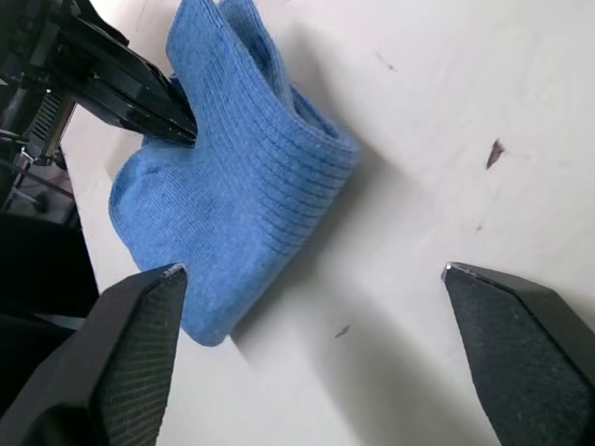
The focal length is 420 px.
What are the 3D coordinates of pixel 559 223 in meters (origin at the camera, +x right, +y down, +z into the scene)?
(0.058, 0.000, 0.094)

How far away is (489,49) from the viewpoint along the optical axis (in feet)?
0.375

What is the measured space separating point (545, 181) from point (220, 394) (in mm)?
122

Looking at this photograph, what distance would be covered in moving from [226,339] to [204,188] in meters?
0.056

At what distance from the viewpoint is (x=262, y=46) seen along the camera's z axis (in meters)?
0.141

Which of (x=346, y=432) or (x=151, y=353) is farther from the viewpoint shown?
(x=346, y=432)

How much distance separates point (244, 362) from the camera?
0.145 metres

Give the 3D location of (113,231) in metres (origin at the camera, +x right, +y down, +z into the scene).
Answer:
(-0.102, 0.005, 0.226)

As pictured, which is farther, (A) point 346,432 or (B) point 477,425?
(A) point 346,432

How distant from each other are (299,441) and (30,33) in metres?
0.181

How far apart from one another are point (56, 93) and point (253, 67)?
115 mm

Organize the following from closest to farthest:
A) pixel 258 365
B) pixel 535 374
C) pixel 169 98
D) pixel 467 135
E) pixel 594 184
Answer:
pixel 535 374 < pixel 594 184 < pixel 467 135 < pixel 258 365 < pixel 169 98

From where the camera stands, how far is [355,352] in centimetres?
11.8

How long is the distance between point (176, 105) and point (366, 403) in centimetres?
13.8

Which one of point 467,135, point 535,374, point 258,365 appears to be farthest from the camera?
point 258,365

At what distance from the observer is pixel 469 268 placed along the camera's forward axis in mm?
98

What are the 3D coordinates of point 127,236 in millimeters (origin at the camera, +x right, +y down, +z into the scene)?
(-75, 6, 180)

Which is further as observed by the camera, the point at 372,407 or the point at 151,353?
the point at 372,407

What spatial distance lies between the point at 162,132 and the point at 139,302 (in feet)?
0.415

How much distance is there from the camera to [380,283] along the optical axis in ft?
0.385

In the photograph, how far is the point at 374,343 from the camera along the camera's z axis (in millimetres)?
114

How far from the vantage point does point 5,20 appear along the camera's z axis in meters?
0.157

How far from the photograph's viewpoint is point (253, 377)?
0.140m
